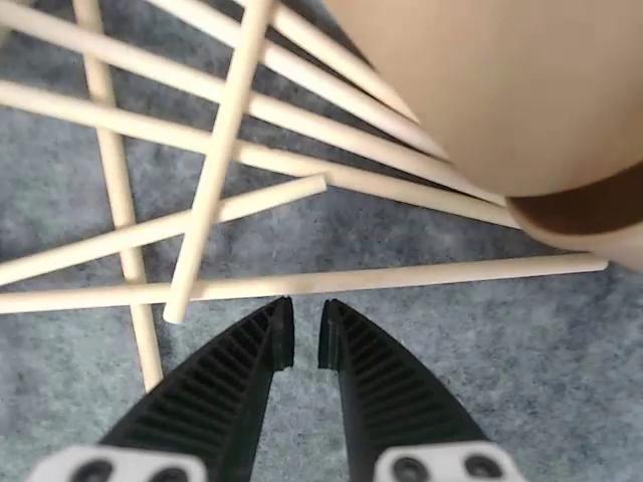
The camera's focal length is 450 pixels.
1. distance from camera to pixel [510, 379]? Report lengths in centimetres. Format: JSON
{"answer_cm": 15.1}
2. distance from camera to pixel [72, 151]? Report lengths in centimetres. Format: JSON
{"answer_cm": 12.5}
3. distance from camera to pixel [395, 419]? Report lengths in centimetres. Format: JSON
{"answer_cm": 8.6}
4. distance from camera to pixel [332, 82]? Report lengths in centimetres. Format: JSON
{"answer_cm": 11.7}
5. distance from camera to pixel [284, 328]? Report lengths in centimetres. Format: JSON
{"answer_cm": 11.2}
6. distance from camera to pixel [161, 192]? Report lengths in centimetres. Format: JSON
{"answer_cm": 12.9}
